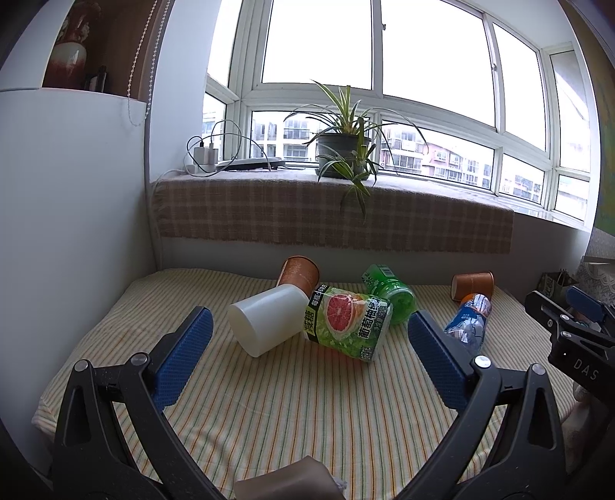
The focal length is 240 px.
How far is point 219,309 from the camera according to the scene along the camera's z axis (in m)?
0.352

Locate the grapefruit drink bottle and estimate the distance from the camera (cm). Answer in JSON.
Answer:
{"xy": [348, 321], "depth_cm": 25.1}

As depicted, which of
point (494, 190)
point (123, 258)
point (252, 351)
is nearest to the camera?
point (252, 351)

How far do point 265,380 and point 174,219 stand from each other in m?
0.404

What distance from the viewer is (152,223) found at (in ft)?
1.548

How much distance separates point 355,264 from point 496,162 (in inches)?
54.13

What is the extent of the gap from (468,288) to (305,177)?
1.324ft

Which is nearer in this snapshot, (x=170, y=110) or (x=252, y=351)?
(x=252, y=351)

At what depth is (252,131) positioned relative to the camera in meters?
1.121

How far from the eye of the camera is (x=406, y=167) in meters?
1.177

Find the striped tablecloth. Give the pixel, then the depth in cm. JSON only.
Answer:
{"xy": [292, 415], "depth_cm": 19.3}

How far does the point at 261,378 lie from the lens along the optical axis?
23.9 cm

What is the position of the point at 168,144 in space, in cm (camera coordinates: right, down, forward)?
(-36.2, -25.8, 50.0)

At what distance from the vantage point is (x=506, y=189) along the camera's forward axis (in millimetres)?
1146

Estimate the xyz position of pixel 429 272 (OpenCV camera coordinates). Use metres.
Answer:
(0.283, 0.066, 0.503)

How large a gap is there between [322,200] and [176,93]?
19.62 inches

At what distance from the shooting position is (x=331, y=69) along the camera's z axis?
97.5 cm

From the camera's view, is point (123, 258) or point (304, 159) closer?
point (123, 258)

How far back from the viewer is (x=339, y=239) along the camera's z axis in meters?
0.484
